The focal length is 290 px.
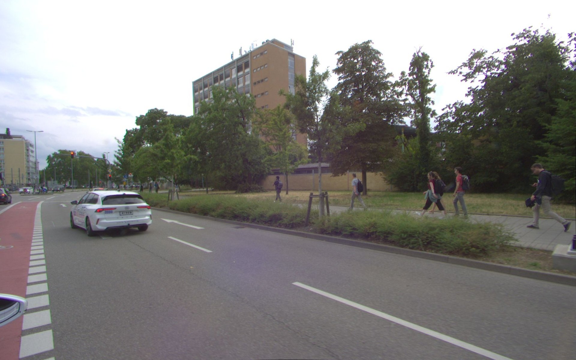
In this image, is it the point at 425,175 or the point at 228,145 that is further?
the point at 228,145

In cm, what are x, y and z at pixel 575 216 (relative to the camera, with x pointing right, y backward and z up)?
(929, -952, -96)

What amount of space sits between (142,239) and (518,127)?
76.1 feet

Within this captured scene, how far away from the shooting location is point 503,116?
18.9 m

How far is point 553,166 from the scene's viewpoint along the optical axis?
13.4 m

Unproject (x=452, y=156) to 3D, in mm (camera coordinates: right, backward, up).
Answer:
(13545, -24236, 2277)

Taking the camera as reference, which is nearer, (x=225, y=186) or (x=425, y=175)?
(x=425, y=175)

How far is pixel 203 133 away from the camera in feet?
101

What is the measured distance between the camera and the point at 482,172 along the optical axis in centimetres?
2141

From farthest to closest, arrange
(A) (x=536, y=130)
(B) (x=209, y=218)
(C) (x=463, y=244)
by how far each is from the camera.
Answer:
(A) (x=536, y=130) → (B) (x=209, y=218) → (C) (x=463, y=244)

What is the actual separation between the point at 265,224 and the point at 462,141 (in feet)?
65.2

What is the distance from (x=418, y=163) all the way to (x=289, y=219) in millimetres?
19959

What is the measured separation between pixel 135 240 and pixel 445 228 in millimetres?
8183

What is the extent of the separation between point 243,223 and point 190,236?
272 centimetres

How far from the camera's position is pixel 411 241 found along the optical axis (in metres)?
6.59

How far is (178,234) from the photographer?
9.62 meters

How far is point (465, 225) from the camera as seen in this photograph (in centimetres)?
644

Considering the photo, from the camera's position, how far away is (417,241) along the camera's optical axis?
6.46m

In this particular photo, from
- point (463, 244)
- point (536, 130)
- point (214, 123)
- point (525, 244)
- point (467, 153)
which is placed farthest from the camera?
point (214, 123)

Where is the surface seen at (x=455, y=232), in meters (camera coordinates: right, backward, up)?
(3.63, -6.41, -0.98)

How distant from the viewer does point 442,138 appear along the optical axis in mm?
22370

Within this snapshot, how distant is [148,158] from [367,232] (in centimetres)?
4089

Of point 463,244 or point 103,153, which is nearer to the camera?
point 463,244
